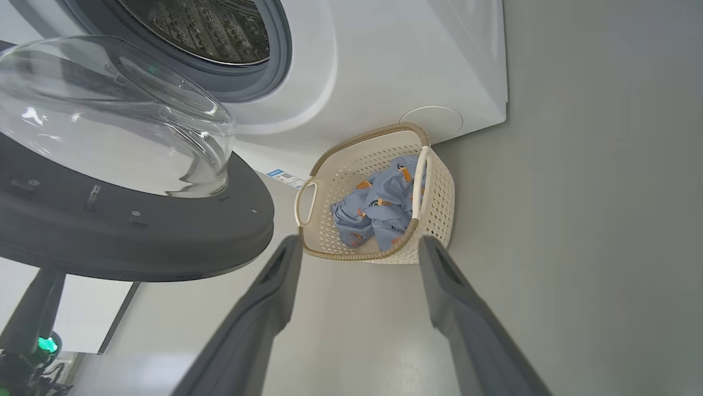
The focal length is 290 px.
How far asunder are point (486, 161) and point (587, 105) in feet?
0.51

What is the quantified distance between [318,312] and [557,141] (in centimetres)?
54.4

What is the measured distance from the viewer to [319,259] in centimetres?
70.3

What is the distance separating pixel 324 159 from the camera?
0.60 m

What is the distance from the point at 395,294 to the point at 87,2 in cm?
65.4

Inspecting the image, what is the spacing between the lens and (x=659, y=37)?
37.7 cm

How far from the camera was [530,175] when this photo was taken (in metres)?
0.43

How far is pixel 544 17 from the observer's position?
0.51m

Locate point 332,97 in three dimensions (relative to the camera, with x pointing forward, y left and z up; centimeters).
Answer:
(46.6, 3.0, 15.8)

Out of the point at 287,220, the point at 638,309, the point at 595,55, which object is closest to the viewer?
the point at 638,309

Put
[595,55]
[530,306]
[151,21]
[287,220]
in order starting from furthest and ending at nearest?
1. [287,220]
2. [151,21]
3. [595,55]
4. [530,306]

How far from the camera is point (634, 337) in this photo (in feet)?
0.98

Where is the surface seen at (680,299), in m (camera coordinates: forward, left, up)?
(0.283, -0.334, -0.103)

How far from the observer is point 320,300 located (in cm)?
65.1

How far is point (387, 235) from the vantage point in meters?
0.48

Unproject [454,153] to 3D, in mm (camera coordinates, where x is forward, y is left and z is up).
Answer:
(543, -188, 82)

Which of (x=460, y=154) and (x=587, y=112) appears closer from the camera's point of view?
(x=587, y=112)

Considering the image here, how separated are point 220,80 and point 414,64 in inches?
13.89

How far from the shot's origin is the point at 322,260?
695mm

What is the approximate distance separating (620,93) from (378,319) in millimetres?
500

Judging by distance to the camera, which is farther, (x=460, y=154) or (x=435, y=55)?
(x=460, y=154)

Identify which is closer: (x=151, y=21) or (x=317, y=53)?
(x=317, y=53)

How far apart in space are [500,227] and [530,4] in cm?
44.2
